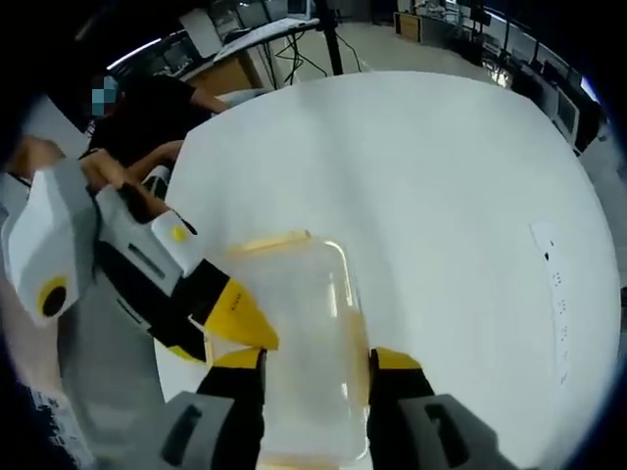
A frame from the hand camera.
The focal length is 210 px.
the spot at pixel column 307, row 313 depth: 18.2cm
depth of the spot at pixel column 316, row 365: 16.3cm
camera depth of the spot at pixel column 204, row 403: 4.6cm
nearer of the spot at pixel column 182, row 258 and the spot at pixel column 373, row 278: the spot at pixel column 182, row 258
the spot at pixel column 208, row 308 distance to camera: 8.8cm
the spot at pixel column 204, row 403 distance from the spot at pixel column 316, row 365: 13.3cm
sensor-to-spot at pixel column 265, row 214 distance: 24.1cm
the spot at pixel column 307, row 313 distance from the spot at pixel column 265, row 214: 12.8cm
